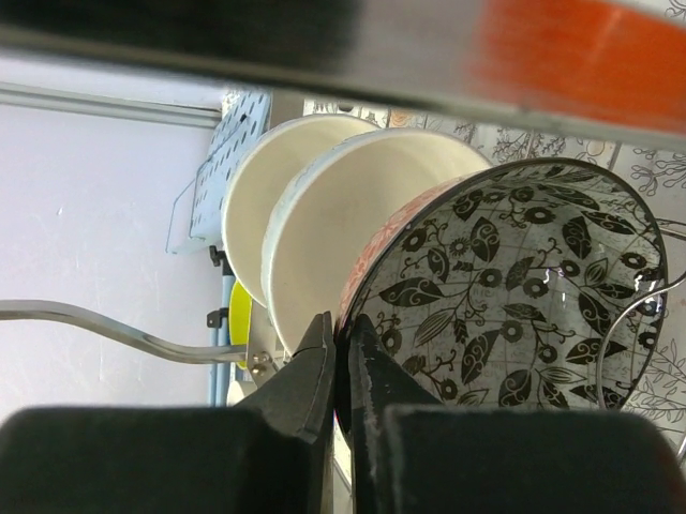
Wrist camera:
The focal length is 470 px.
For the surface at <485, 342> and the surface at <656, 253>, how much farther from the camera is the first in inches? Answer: around 1.2 in
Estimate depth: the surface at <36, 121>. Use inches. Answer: around 31.7 in
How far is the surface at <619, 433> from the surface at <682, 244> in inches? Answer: around 7.7 in
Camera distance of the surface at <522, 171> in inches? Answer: around 5.4 in
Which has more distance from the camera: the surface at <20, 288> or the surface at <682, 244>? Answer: the surface at <20, 288>
